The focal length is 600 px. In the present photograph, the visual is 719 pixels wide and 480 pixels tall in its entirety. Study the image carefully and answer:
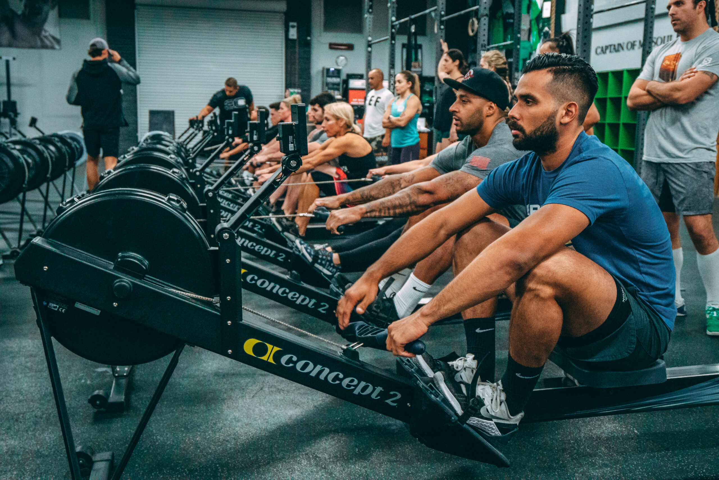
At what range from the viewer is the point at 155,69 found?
41.2 feet

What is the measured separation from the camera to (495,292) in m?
1.48

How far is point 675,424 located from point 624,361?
637mm

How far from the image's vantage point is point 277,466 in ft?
5.98

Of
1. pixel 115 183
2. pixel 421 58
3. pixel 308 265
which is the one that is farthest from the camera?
pixel 421 58

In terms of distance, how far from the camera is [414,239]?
6.31 ft

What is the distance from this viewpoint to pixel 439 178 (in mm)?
2445

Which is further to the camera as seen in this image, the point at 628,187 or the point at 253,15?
the point at 253,15

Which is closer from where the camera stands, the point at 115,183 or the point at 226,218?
the point at 115,183

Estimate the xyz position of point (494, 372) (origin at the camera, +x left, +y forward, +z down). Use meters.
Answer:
(-0.49, 2.17, 0.48)

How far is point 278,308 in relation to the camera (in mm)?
3559

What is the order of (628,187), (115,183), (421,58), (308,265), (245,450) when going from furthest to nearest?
(421,58)
(308,265)
(115,183)
(245,450)
(628,187)

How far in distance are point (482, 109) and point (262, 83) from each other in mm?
11357

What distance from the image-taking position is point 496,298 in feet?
6.74

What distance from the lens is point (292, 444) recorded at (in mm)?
1959

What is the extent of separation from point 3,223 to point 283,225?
315 centimetres

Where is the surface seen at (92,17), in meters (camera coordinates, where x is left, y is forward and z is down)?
(5.35, 11.94, -4.47)

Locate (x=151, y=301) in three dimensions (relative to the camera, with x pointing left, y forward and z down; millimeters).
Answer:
(559, 1601, 167)

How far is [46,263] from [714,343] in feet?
9.25

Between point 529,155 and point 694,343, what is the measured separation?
5.28 ft

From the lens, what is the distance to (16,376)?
247 centimetres

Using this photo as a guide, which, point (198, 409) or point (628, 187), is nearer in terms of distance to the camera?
point (628, 187)

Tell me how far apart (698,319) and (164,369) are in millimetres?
2712
